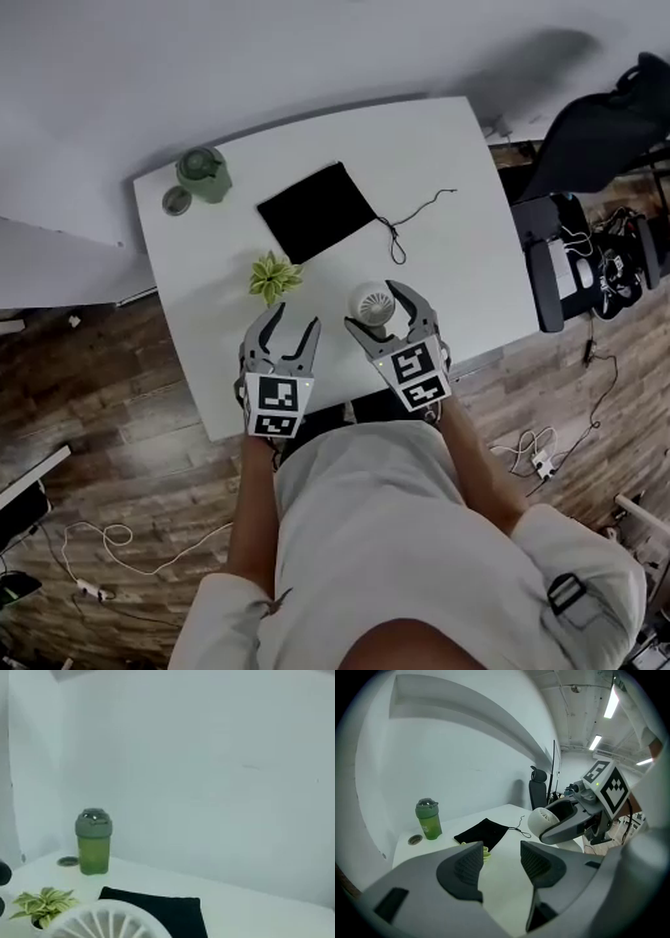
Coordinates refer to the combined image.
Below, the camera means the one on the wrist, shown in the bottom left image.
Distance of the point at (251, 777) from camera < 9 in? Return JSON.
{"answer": false}
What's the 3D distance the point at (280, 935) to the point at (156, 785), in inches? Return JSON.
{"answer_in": 17.7}
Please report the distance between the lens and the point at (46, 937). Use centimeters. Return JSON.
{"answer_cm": 5.3}
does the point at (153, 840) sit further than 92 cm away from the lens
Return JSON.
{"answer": false}
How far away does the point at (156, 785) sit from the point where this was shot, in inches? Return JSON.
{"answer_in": 21.4}
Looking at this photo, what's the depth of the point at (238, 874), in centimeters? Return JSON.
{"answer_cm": 51.6}
